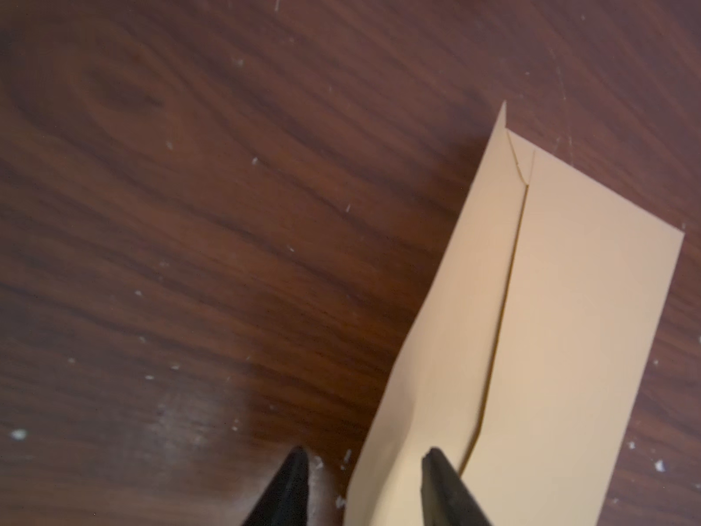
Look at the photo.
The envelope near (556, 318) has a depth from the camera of 12.5 centimeters.
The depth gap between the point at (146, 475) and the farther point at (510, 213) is 2.3 centimeters.
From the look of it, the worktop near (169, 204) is 9.5 centimeters from the camera.
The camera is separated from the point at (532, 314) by 12.2 centimeters.
